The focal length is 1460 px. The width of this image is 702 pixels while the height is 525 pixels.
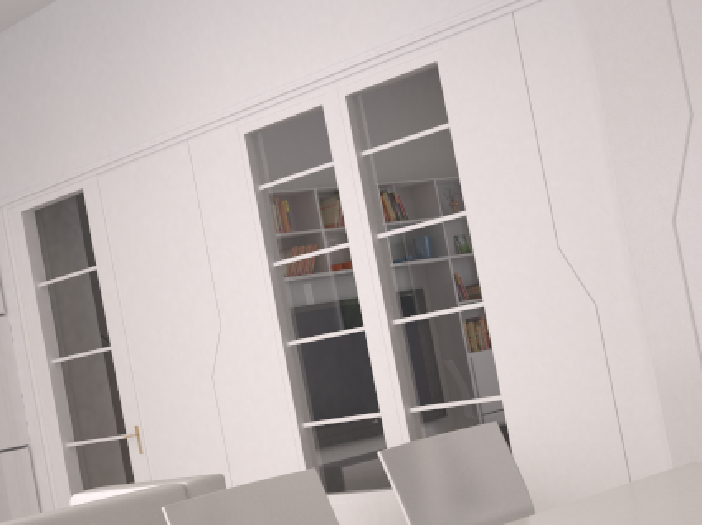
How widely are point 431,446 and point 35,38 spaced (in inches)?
212

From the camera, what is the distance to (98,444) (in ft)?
30.4

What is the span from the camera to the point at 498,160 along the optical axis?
20.3ft

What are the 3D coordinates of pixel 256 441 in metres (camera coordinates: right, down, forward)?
(-0.48, 0.92, 7.51)

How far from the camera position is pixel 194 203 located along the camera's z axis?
7700mm

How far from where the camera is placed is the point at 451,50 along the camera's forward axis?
6.30m

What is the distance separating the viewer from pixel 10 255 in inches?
356

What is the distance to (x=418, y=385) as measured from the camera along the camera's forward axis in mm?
6696

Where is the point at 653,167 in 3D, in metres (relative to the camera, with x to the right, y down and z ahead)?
(1.12, -0.35, 5.42)

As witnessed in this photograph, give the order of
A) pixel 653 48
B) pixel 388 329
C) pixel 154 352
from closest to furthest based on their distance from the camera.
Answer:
1. pixel 653 48
2. pixel 388 329
3. pixel 154 352

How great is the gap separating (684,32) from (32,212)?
4.90 metres

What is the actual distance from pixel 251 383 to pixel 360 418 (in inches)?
30.0

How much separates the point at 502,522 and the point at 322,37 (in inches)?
134

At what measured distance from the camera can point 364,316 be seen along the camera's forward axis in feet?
22.5

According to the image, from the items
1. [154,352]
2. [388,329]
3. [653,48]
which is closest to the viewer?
[653,48]

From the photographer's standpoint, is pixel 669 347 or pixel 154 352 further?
pixel 154 352

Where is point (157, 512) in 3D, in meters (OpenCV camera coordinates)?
(-0.68, 0.88, 5.12)

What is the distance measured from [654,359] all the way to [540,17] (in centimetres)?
148

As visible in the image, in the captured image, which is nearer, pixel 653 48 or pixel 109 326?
pixel 653 48

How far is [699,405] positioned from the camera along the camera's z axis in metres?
5.37

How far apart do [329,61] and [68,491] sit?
3.44 meters

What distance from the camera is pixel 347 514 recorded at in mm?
7056
